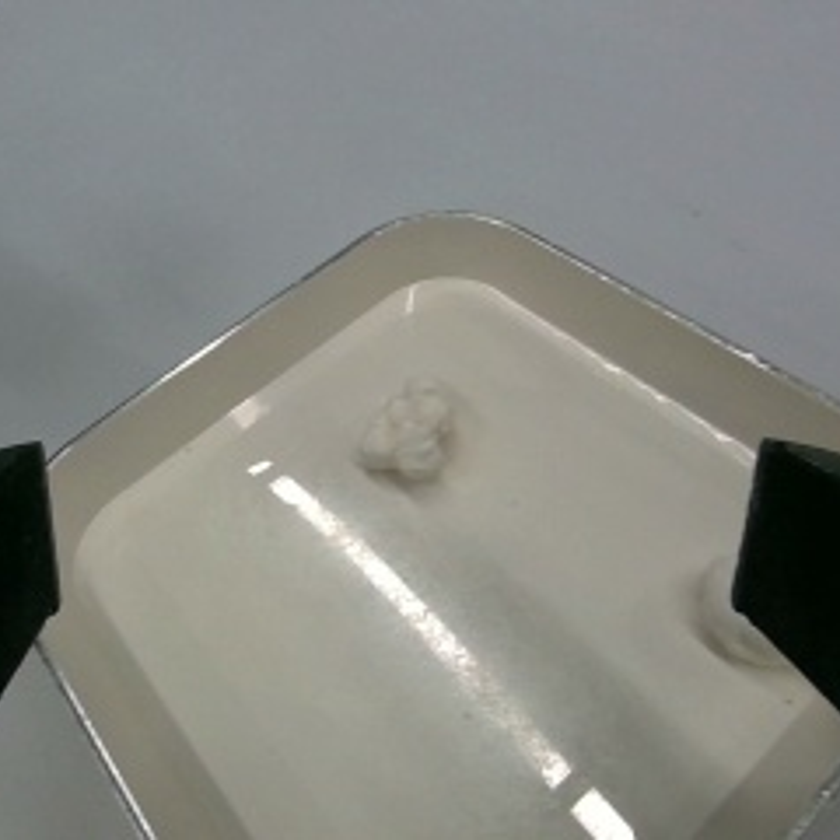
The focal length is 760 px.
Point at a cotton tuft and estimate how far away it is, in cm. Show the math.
Position in the image: (414, 428)
Edges: (400, 476), (413, 386)
Span in the image = sqrt((413 - 400)^2 + (476 - 386)^2) = 91 px
Physical span ≈ 2.2 cm
Depth = focal length * physical span / span in the image = 760 * 2.2 / 91 = 18.4 cm
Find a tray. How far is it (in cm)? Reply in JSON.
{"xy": [197, 372], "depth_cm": 19.0}
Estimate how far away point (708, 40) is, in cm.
26.0
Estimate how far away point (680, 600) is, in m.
0.147
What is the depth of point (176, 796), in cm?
14.3
